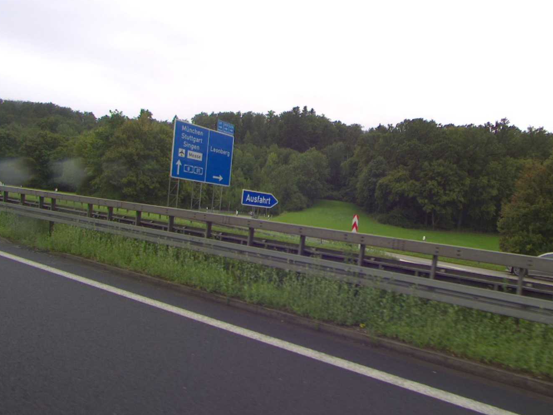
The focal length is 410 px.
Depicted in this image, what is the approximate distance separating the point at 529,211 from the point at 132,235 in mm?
24187

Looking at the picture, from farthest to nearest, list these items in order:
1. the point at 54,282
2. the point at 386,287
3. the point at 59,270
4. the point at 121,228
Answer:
the point at 121,228, the point at 59,270, the point at 54,282, the point at 386,287

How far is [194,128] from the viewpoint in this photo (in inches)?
1270

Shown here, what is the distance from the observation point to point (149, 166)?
4905 cm

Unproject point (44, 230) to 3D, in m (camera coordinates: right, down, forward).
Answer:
(-7.55, 0.77, 14.19)

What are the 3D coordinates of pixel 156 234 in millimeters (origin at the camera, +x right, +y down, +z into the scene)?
(-2902, 644, 10292)

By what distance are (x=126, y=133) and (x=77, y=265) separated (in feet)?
144

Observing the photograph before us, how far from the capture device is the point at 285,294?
7423 millimetres

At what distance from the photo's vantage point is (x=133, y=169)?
161 feet

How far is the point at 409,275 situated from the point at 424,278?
76cm

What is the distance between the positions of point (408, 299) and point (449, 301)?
0.61 m

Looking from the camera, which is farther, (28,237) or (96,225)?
(28,237)

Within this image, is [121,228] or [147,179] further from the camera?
[147,179]

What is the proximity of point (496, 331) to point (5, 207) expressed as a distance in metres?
15.8

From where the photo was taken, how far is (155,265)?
9458 mm

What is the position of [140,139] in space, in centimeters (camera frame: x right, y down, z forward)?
(-1597, -773, 5092)

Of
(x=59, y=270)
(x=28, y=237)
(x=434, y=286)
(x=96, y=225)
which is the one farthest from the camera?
(x=28, y=237)

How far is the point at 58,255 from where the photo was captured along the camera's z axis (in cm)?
1144

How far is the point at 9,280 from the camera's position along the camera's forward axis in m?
7.40

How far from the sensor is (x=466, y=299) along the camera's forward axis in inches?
231

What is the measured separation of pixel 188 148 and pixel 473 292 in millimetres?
28352

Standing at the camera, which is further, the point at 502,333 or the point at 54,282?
the point at 54,282

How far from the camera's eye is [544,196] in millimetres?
25864
